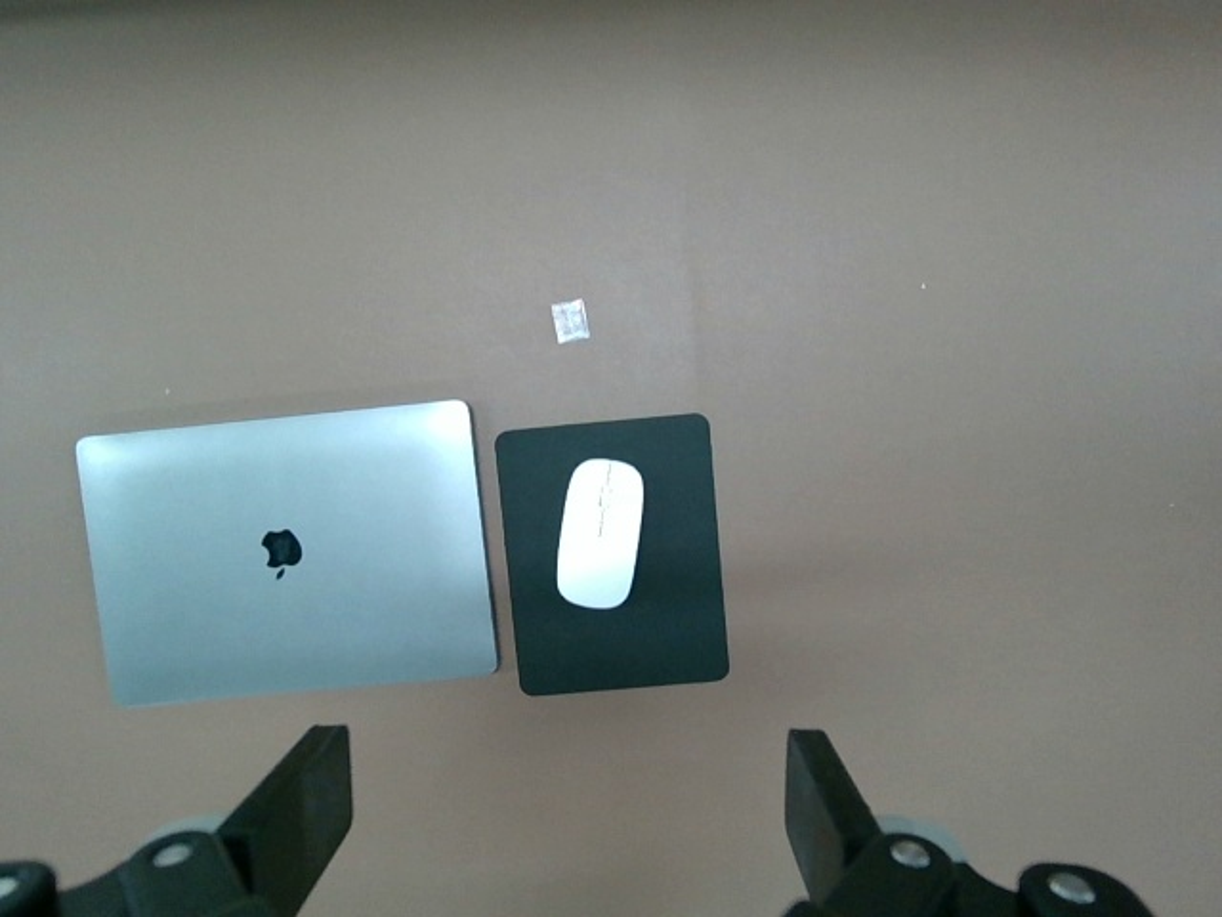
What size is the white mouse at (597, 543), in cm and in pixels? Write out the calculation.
Physical span ≈ 11.2 cm
Opposite edges: (589, 606), (610, 458)
Span in the image = sqrt((610 - 589)^2 + (606 - 458)^2) = 149 px
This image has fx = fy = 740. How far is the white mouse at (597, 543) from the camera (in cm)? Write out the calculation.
Distance from the camera = focal length * physical span / span in the image = 740 * 11.2 / 149 = 55.6 cm
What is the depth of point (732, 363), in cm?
55.4
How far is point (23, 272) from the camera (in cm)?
55.9
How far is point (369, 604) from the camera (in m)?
0.57
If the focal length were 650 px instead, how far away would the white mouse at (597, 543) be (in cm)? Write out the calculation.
Distance from the camera = focal length * physical span / span in the image = 650 * 11.2 / 149 = 48.9 cm
